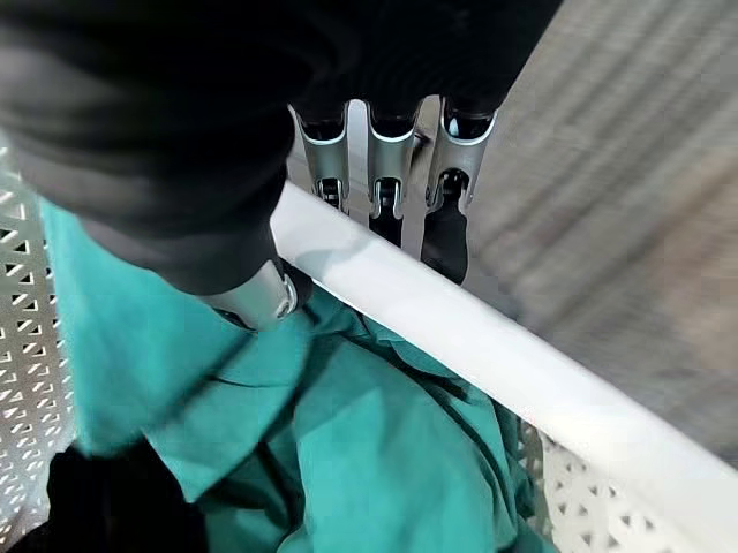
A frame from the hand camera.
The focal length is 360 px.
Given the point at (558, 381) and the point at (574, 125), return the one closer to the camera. the point at (558, 381)
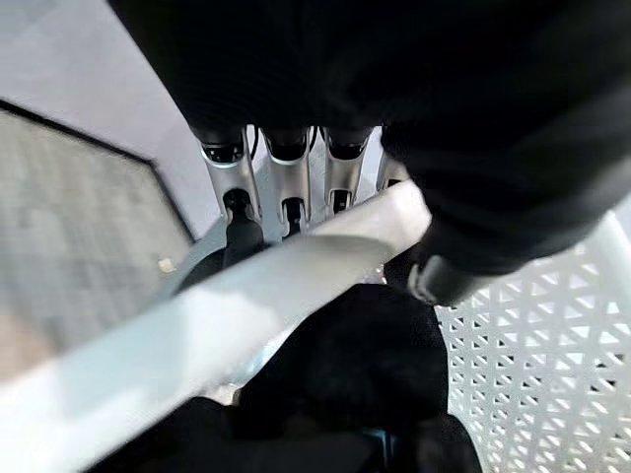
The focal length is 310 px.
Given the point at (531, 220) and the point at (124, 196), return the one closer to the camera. the point at (531, 220)
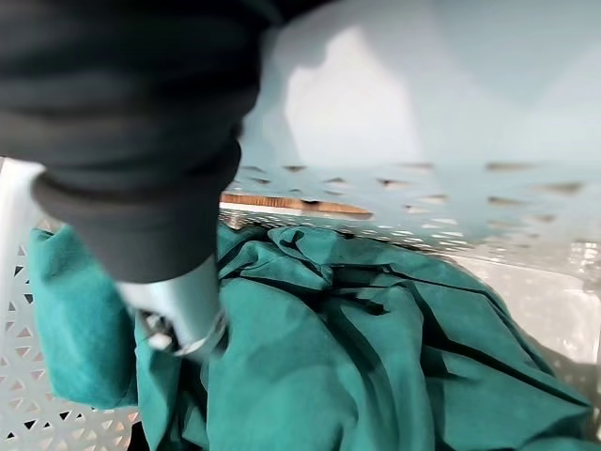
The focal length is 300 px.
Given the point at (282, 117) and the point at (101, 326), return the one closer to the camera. the point at (282, 117)
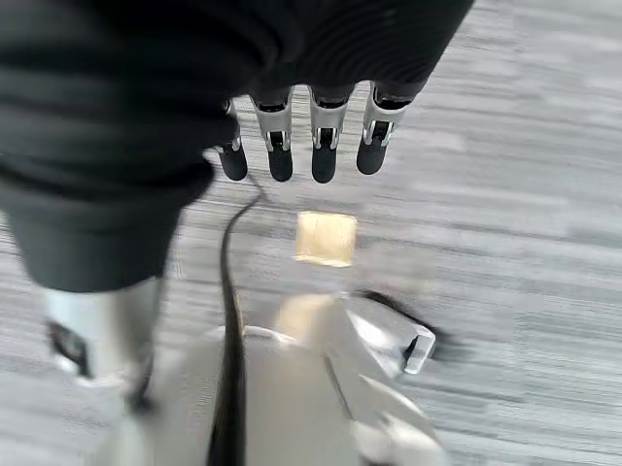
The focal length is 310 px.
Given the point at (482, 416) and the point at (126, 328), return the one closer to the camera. the point at (126, 328)
